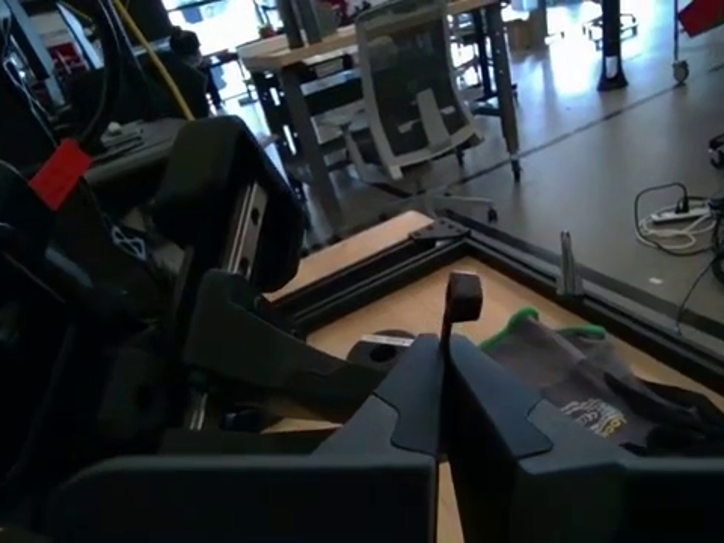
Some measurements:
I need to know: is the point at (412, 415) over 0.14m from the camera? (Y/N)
N.
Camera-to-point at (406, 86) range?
From the lens, the point at (406, 86) is about 2.19m away.
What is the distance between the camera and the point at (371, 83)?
The point at (371, 83) has a depth from the camera of 2.12m.
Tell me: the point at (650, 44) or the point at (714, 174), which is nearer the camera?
When the point at (650, 44) and the point at (714, 174) are compared by distance to the camera, the closer is the point at (714, 174).
